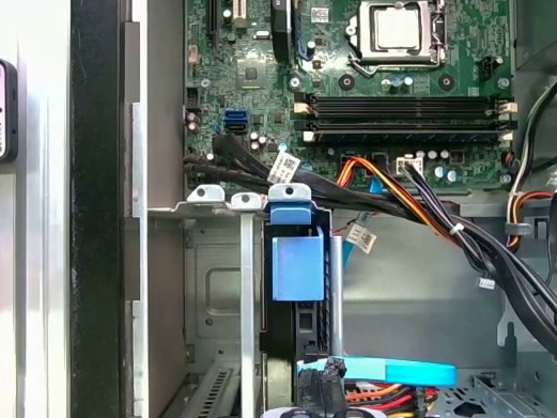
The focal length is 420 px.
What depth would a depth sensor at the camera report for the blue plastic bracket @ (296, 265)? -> ~6.8 inches.
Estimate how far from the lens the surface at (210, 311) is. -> ~12.9 inches.
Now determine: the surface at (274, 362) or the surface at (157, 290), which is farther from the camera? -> The surface at (157, 290).
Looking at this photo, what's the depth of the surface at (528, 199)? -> ~11.4 inches.
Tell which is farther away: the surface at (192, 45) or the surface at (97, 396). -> The surface at (192, 45).
